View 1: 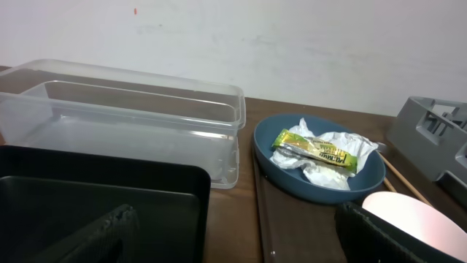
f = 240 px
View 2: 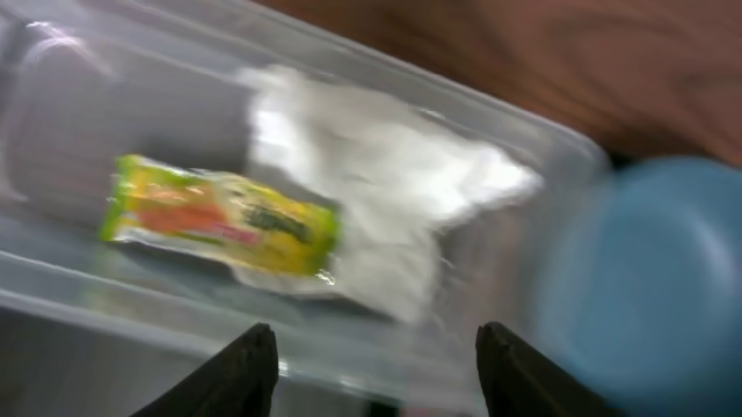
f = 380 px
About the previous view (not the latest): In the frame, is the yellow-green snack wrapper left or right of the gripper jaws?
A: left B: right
B
